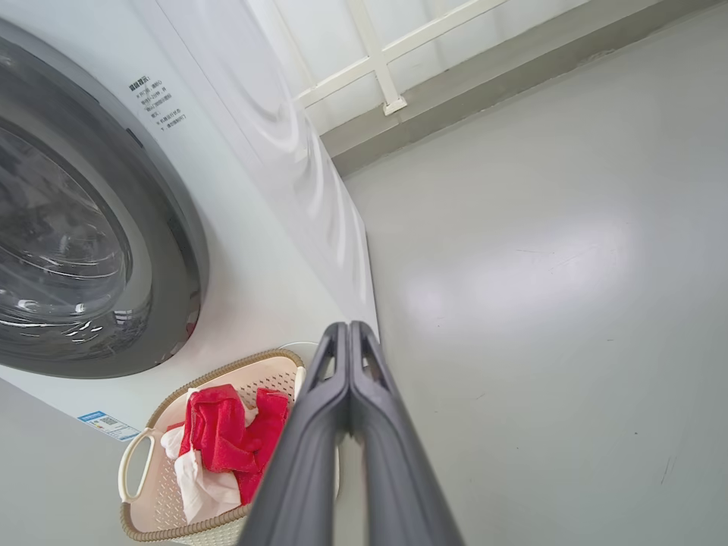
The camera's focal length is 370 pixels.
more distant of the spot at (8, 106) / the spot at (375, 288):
spot at (375, 288)
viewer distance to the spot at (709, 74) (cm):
75
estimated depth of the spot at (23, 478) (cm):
82
